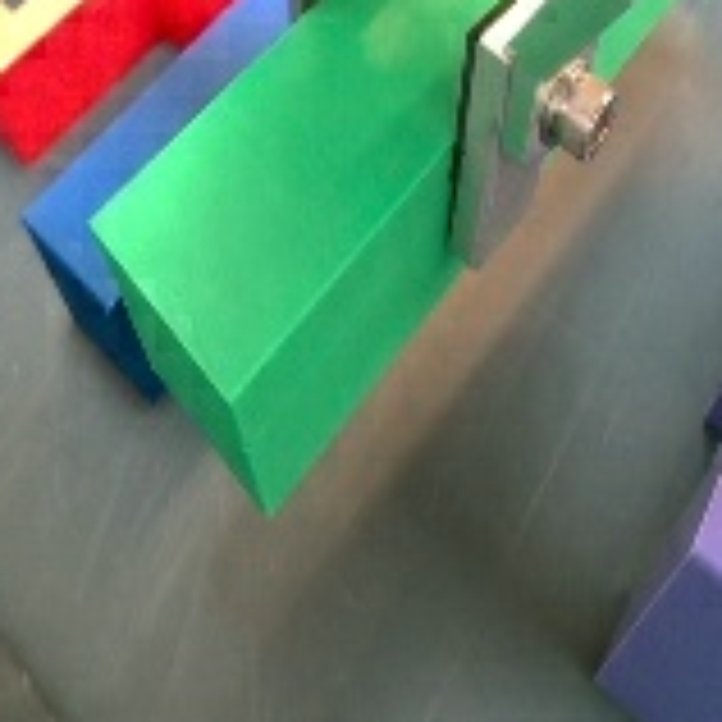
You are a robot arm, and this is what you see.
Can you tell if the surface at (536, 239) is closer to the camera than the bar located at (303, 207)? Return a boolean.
False
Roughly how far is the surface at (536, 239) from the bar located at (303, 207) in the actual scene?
Estimated: 113 mm.
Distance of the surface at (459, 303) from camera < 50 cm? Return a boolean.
True
